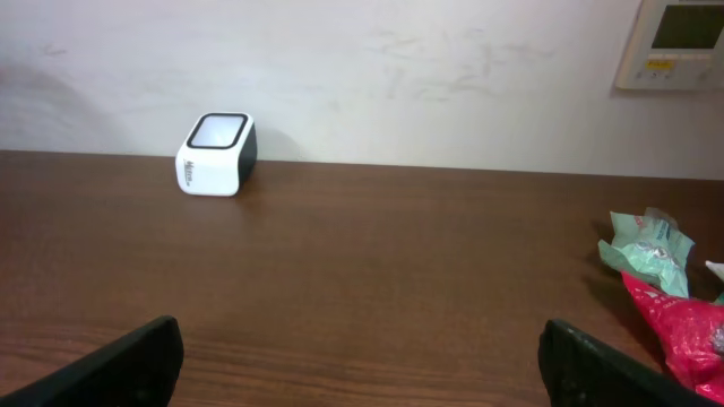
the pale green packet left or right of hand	Right
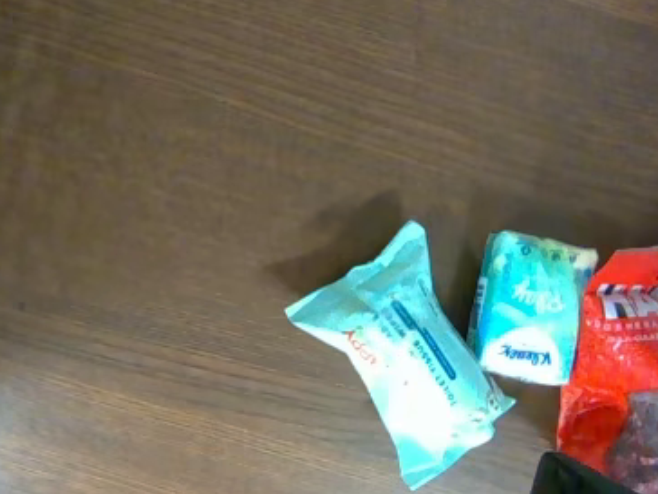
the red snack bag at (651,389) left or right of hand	Right
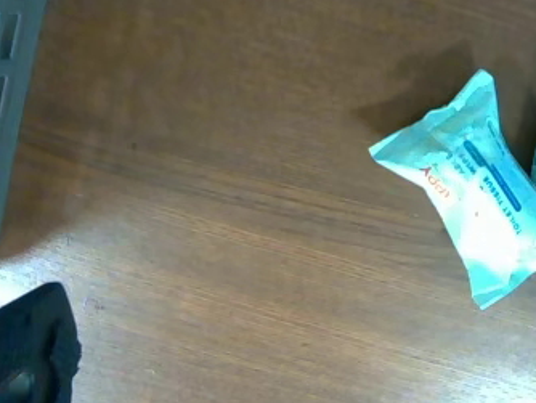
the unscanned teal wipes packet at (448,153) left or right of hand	Right
